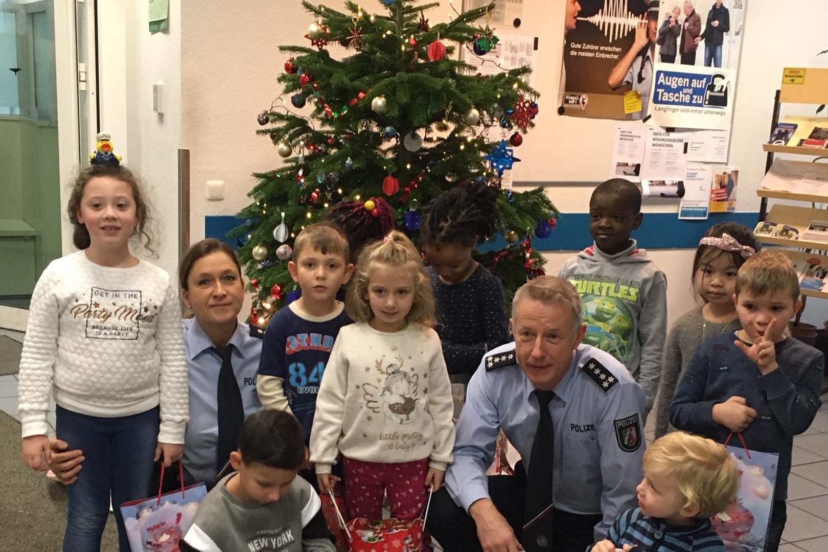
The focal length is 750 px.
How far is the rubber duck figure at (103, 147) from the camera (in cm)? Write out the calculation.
Opposite edges: (104, 132), (104, 165)
Actual size: about 9.3 cm
Size in the image = 165 - 132 = 33 px
Depth = focal length * actual size / size in the image = 750 * 9.3 / 33 = 211.4 cm
